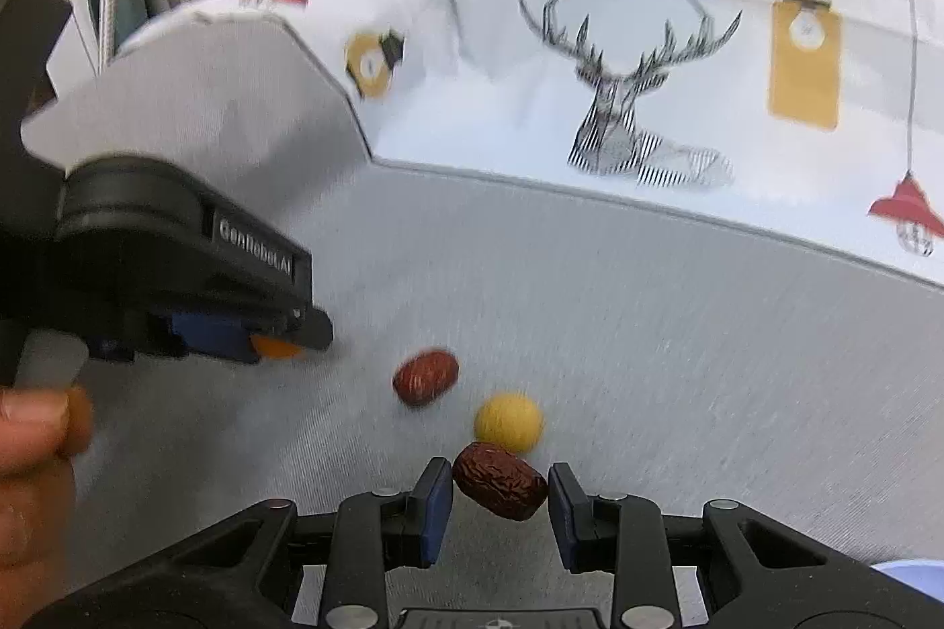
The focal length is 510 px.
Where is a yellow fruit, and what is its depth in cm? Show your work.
Pixel: (506, 421)
Edges: (479, 409), (540, 431)
Size in pixels = sqrt((540 - 479)^2 + (431 - 409)^2) = 65 px
Physical size: about 2.7 cm
Distance = focal length * physical size / size in pixels = 510 * 2.7 / 65 = 21.2 cm
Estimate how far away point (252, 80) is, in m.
0.262
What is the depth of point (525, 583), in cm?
18.0
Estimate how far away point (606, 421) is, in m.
0.223
